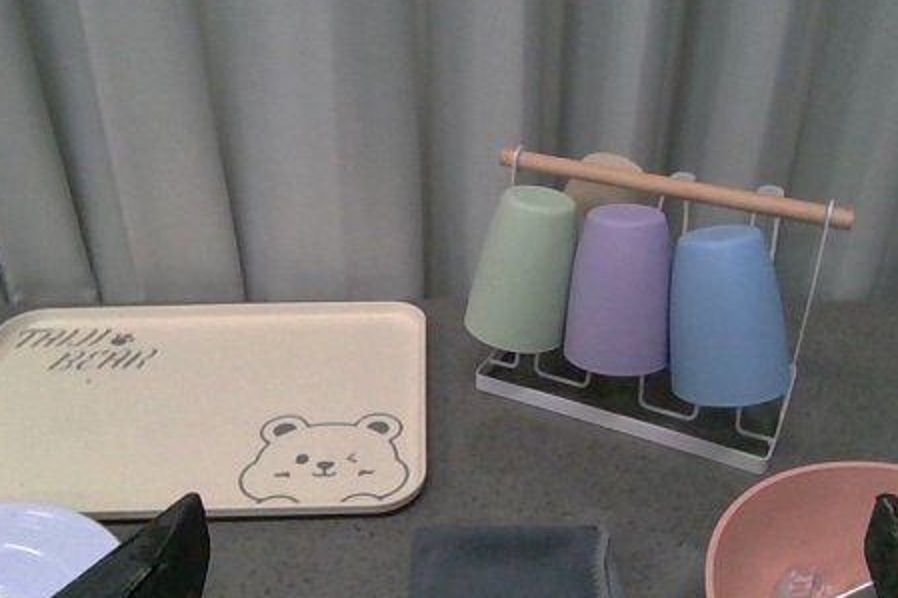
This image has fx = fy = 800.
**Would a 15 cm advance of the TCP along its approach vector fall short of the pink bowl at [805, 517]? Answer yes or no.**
Yes.

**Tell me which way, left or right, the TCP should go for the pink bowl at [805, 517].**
Right.

